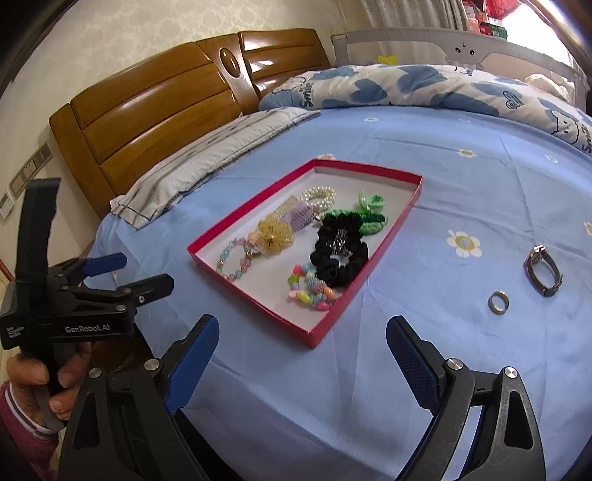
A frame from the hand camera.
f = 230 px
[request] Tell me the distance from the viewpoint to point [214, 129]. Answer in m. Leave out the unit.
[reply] 0.886
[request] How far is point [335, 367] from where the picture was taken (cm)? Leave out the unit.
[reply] 16.0
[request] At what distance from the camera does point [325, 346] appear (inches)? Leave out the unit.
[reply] 6.9
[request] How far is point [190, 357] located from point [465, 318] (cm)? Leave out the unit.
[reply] 20.7
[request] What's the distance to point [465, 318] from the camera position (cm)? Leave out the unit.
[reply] 15.8
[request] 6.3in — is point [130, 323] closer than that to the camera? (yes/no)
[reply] yes
